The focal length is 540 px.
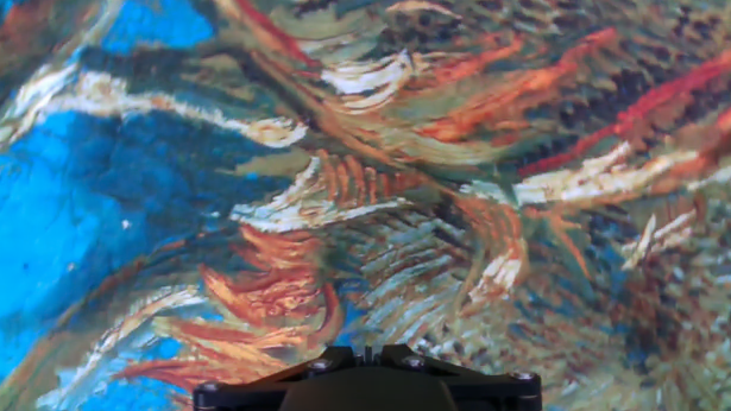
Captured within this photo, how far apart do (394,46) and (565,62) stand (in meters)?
0.087

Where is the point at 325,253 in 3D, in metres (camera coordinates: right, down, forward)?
(-0.021, 0.025, 0.280)

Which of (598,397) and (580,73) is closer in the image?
(580,73)

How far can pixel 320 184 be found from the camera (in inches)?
10.89

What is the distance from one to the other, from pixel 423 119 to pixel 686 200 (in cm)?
14.6

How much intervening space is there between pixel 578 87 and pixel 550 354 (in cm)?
14.2

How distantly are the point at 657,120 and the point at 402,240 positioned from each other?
14.6 cm

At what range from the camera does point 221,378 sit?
0.285 meters

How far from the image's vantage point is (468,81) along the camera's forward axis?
0.271m

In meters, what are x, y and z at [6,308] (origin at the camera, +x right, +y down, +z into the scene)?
(-0.184, 0.053, 0.276)

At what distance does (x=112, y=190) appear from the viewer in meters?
0.271

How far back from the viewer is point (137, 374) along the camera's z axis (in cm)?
28.4

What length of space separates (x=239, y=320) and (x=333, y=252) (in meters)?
0.061

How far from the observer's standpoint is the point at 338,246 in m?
0.280

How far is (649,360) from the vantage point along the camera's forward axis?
0.293 m

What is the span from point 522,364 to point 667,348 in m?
0.080

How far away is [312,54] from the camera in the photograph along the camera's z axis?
265 mm

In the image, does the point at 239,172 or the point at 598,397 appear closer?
the point at 239,172

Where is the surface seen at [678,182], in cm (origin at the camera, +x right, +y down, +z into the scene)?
(16.4, -1.2, 28.2)

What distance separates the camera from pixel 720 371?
11.63 inches
